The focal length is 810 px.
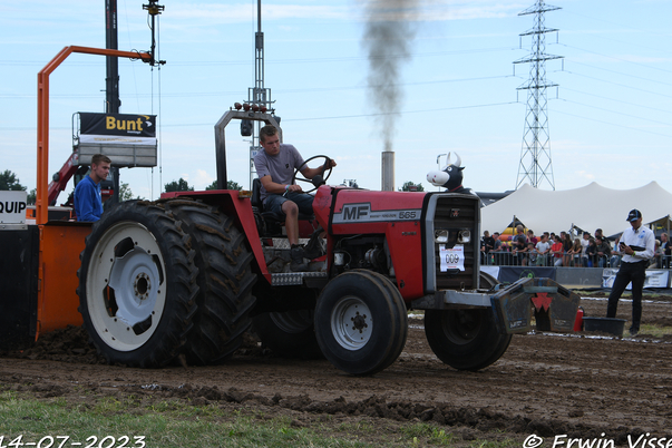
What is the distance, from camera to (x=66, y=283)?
8330mm

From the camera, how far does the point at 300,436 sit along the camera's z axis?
4224mm

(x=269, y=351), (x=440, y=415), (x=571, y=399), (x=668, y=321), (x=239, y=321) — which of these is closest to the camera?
(x=440, y=415)

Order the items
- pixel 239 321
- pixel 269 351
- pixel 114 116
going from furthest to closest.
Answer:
pixel 114 116 > pixel 269 351 > pixel 239 321

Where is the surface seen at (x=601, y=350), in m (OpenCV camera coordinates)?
(3.01, 1.44, 9.19)

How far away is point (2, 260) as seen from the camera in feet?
26.4

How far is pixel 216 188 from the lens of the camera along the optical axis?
26.1 ft

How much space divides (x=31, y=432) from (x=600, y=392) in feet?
13.1

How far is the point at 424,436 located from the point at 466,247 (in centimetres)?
310

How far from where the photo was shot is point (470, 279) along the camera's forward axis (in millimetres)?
7231

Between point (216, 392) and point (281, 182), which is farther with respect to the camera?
point (281, 182)

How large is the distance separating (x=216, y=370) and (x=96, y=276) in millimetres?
1687

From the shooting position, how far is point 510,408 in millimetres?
5165

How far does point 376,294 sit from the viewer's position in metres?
6.35

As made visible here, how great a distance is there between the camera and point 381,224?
6.94m

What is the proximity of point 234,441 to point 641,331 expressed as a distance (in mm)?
9521

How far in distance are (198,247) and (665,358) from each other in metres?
5.09

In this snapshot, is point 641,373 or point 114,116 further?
point 114,116

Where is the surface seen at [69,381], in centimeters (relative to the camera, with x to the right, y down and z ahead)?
(-204, 121, 620)

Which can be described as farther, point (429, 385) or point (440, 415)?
point (429, 385)

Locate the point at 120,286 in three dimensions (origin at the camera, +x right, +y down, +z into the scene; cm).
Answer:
(-206, 60, 775)

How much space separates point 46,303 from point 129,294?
108cm

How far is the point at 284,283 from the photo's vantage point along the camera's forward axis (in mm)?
7229
